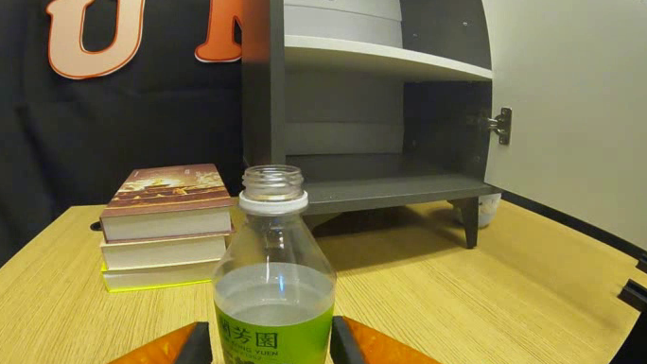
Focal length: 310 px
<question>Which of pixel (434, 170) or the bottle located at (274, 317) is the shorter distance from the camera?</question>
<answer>the bottle located at (274, 317)</answer>
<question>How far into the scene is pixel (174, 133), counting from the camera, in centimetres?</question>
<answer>~67.1 centimetres</answer>
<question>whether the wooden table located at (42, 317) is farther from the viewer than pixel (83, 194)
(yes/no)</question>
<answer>no</answer>
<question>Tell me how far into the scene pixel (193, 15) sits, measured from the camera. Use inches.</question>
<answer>~23.5 inches</answer>
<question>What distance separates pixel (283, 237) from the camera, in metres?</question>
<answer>~0.123 metres</answer>
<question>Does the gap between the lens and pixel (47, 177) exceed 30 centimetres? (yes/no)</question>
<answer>yes</answer>
